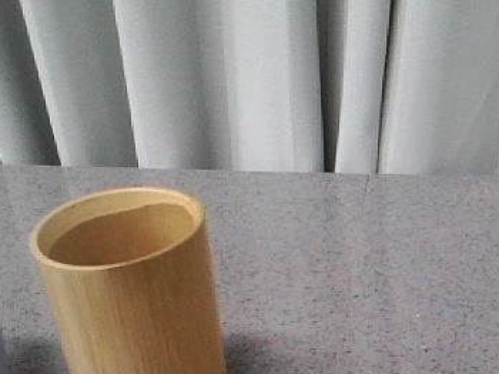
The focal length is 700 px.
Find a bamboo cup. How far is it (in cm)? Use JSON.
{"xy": [144, 269], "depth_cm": 30.9}
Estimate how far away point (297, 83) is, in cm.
64.0
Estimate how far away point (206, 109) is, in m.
0.701
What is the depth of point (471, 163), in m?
0.688
